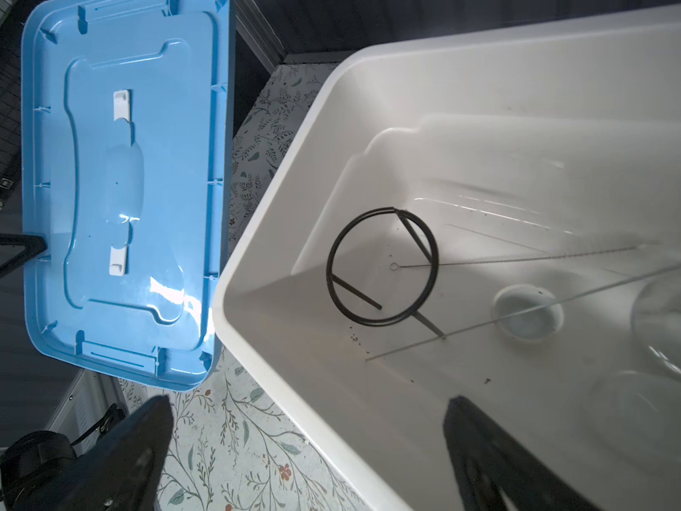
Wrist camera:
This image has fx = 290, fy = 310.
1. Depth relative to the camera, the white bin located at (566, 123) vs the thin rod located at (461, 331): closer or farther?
closer
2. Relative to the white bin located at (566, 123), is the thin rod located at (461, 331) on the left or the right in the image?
left
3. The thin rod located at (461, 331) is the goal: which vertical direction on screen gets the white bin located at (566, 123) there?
down
